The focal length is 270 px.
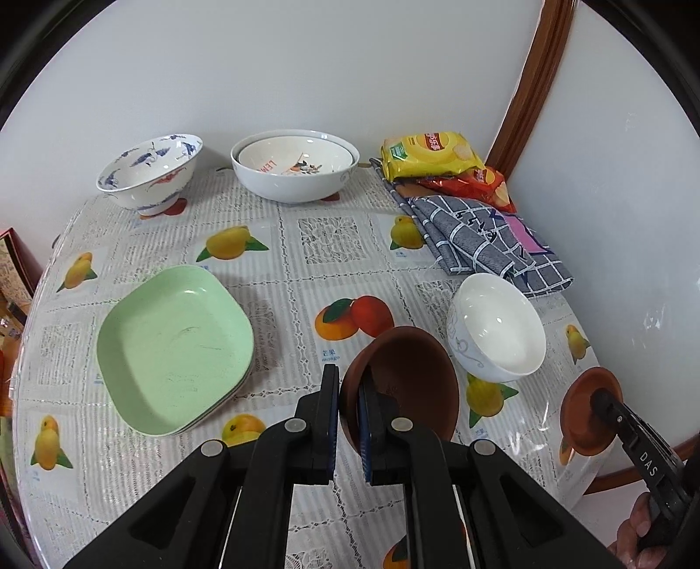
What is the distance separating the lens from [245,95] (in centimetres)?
33.3

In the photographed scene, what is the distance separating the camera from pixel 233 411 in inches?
7.96

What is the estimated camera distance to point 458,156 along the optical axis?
1.278 ft

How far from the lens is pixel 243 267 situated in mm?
291

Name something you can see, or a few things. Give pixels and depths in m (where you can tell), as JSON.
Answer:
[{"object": "plain white bowl", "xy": [496, 326], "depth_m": 0.284}, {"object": "yellow snack bag", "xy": [431, 153], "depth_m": 0.404}, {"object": "tablecloth", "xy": [315, 244], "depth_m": 0.330}, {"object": "brown bowl", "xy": [406, 381], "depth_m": 0.131}, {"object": "nested white bowls", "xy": [295, 168], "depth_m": 0.414}, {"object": "blue-patterned bowl", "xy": [151, 174]}]

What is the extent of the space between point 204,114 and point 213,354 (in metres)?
0.412

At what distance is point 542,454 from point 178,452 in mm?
376

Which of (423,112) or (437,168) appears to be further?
(423,112)

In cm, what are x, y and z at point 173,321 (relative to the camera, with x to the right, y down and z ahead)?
(-16.3, 1.6, 21.9)

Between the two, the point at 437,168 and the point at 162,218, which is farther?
the point at 437,168

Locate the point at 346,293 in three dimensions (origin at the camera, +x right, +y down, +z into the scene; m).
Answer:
(0.001, -0.012, 0.294)

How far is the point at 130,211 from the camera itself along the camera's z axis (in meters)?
0.316

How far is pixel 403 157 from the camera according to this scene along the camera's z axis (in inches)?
16.09

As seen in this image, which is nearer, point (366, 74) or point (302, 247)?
point (302, 247)

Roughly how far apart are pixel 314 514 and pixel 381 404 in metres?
0.157

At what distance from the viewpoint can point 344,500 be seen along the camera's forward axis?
0.175 metres

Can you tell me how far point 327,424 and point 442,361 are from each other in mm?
77

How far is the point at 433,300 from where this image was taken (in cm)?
31.3
